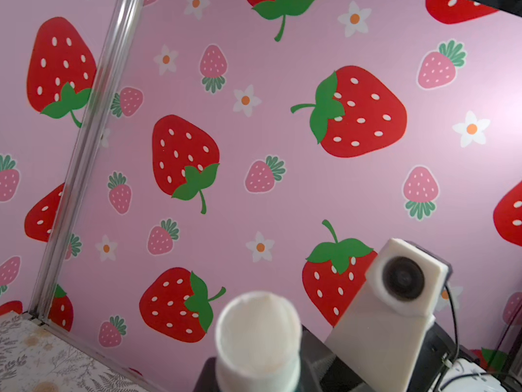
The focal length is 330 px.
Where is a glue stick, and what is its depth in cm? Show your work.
Position in the image: (259, 330)
Opposite edges: (216, 378), (299, 378)
Size in pixels = 299 - 216 = 83 px
Real size ≈ 1.7 cm
Depth = focal length × real size / size in pixels = 330 × 1.7 / 83 = 6.8 cm
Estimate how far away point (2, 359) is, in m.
0.642
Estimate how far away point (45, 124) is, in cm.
68.5
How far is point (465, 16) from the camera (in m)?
0.606
